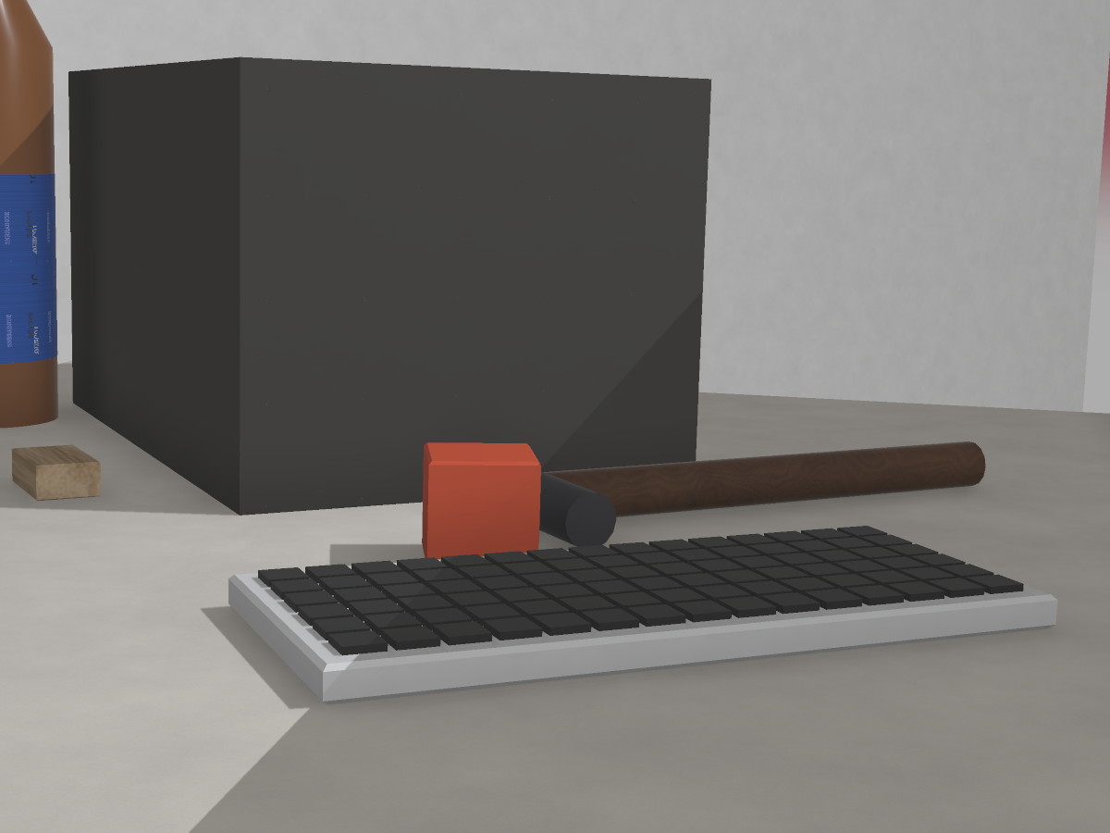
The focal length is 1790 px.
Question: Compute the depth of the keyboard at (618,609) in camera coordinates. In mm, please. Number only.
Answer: 655

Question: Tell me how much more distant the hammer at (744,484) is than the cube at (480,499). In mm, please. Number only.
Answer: 142

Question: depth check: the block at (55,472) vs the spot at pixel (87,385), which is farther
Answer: spot at pixel (87,385)

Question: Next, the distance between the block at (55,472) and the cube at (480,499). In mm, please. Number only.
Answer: 251

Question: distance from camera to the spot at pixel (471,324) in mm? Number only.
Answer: 915

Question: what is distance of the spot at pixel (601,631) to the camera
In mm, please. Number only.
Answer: 636

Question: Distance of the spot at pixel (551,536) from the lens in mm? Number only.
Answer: 848

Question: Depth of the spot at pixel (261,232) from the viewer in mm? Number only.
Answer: 857

